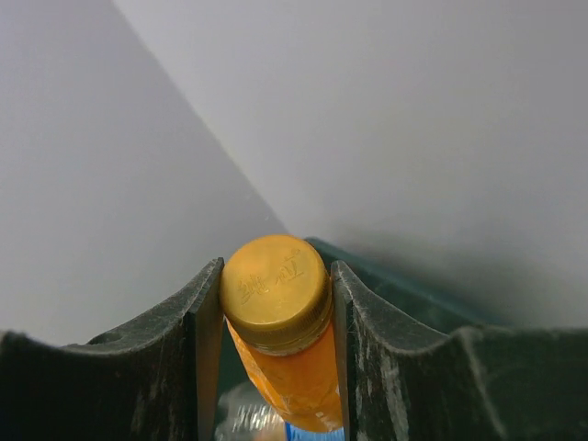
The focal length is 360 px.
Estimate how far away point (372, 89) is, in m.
0.247
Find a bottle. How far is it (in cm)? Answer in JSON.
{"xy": [277, 302], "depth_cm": 11.7}
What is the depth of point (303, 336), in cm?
12.2
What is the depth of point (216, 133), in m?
0.448
